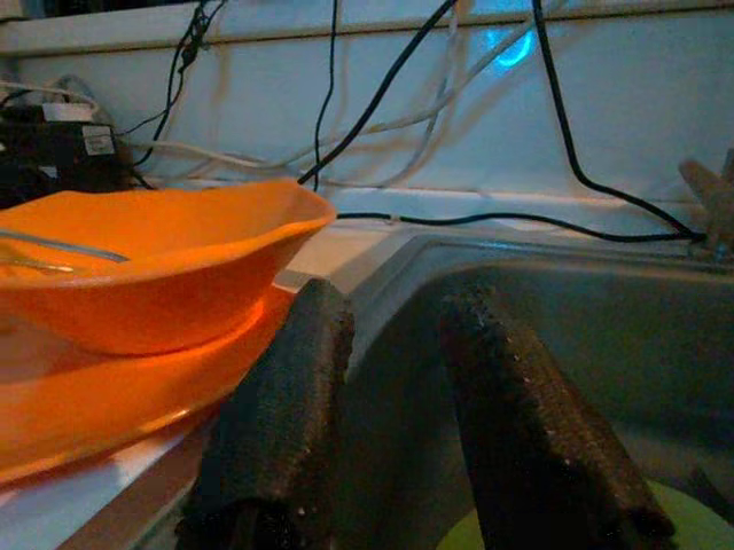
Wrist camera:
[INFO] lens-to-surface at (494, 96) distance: 458 mm.
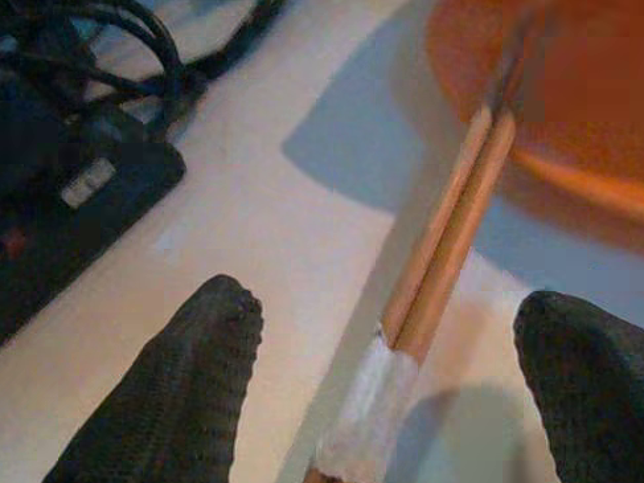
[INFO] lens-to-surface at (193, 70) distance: 284 mm.
